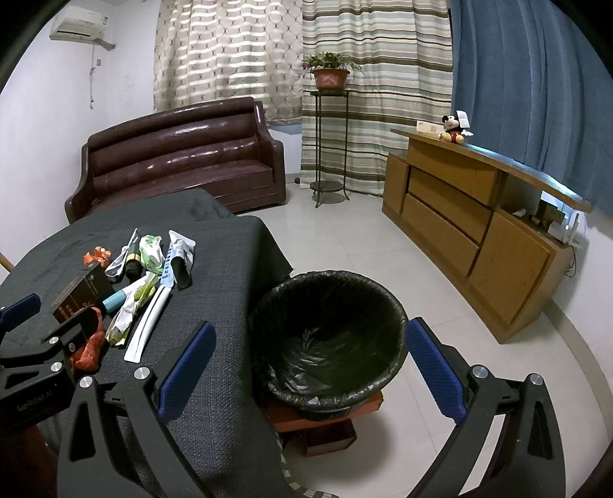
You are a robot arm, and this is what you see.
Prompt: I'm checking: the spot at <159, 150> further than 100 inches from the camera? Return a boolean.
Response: false

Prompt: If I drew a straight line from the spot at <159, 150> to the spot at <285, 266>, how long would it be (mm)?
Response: 2019 millimetres

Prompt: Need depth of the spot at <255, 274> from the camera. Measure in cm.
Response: 28.3 centimetres

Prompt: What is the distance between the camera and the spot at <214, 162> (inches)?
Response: 71.1 inches

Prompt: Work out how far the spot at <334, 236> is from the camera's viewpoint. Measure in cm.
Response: 146.8 centimetres

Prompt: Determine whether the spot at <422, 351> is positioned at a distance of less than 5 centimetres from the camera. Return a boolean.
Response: false

